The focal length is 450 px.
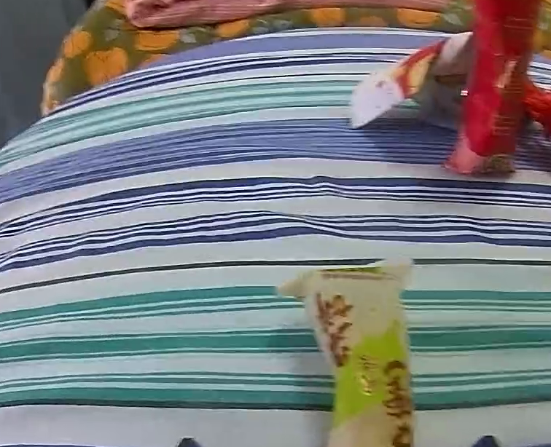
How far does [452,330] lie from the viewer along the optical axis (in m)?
0.137

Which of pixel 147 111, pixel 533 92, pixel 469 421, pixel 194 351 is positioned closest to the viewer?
pixel 469 421

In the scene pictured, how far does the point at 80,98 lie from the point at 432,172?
0.292 metres

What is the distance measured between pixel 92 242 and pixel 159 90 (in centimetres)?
17.4

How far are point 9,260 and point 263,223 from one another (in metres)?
0.129

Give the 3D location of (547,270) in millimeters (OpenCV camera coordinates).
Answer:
(107, 14, 154)

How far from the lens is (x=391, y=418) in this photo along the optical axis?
0.291ft

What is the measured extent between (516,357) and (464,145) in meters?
0.112

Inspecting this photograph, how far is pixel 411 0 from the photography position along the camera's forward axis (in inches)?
16.97

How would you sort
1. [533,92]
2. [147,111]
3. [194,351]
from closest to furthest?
1. [194,351]
2. [533,92]
3. [147,111]

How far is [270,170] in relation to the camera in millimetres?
219

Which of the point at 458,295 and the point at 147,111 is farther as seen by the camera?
the point at 147,111

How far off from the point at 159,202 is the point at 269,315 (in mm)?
91

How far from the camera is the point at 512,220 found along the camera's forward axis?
7.03 inches

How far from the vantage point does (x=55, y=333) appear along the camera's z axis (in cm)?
15.5

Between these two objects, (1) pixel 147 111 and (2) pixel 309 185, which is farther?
(1) pixel 147 111

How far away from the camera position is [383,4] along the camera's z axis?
43.6 cm

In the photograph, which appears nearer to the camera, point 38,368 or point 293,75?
point 38,368

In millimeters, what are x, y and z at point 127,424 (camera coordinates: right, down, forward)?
(-48, 59, 123)

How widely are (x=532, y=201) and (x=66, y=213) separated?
23.0 centimetres

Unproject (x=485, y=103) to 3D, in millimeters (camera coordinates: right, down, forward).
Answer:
(93, -60, 186)

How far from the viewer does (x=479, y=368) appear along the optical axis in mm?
124

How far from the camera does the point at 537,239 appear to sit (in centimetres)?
16.8
